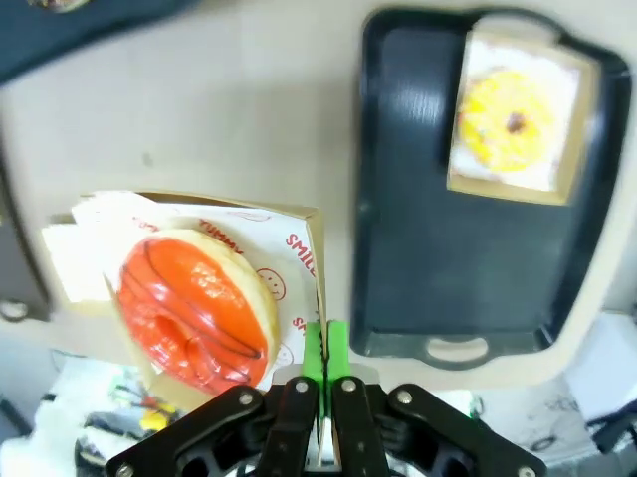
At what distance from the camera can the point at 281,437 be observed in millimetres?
79

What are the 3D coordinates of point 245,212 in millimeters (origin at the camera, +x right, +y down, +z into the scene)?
(-28, -13, 132)

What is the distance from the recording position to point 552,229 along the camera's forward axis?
1.133ft

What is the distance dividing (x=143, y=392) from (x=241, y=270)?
0.853 m

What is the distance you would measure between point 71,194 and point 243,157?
0.244m

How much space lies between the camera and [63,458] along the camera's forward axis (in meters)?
0.526

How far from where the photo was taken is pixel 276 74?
0.980 feet

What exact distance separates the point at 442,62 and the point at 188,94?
0.239 m

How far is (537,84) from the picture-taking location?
0.247m

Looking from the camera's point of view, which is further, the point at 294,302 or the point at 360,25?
the point at 360,25

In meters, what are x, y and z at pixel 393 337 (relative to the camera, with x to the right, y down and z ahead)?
(0.094, 0.114, 0.437)

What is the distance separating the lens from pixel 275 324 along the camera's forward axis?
0.149 metres

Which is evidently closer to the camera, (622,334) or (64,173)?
(64,173)

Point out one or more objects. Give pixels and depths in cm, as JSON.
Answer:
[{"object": "red donut", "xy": [194, 306], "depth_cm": 14.0}]

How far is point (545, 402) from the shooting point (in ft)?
6.206

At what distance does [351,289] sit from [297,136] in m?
0.183

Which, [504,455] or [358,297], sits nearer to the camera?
[504,455]

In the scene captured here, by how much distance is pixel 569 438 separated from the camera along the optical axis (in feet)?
7.196
